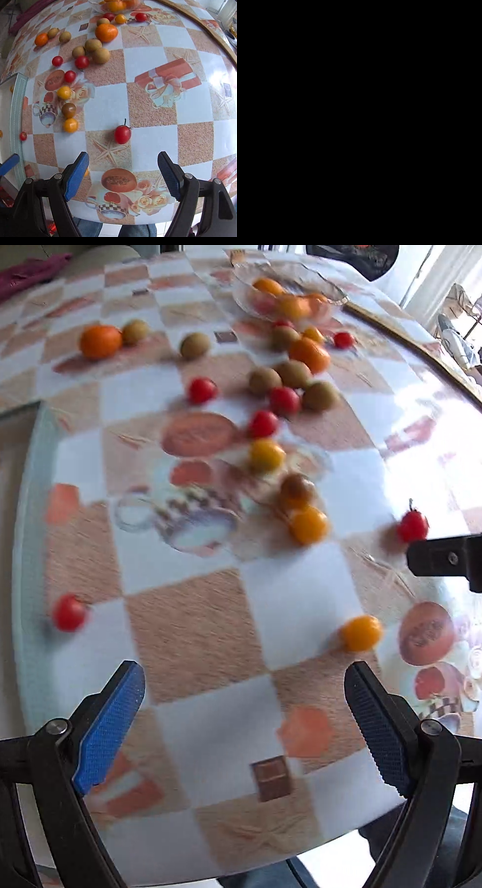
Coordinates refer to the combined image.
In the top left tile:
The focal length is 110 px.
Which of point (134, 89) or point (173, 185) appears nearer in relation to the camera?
point (173, 185)

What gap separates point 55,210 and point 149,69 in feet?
0.60

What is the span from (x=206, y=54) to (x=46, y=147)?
0.34 meters

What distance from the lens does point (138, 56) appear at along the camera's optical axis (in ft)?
0.50

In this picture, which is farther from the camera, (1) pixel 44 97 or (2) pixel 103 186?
(1) pixel 44 97

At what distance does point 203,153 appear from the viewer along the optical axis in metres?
0.13

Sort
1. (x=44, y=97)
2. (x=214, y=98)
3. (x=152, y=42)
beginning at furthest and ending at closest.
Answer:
(x=44, y=97), (x=152, y=42), (x=214, y=98)

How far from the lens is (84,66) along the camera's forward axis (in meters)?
0.15

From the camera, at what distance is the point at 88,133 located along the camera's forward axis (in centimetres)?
15.8

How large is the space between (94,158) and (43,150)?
0.11m

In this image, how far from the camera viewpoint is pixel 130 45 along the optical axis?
6.07 inches

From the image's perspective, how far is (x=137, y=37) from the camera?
15.3cm

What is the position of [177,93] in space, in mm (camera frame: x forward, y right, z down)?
(139, 81, -36)

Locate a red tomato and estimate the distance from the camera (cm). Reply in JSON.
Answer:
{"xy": [122, 134], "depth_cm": 13.1}

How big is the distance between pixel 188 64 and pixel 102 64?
0.14 metres

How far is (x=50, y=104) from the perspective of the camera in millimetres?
174

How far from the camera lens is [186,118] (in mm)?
135

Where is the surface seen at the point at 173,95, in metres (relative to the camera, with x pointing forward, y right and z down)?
(0.140, 0.076, -0.034)
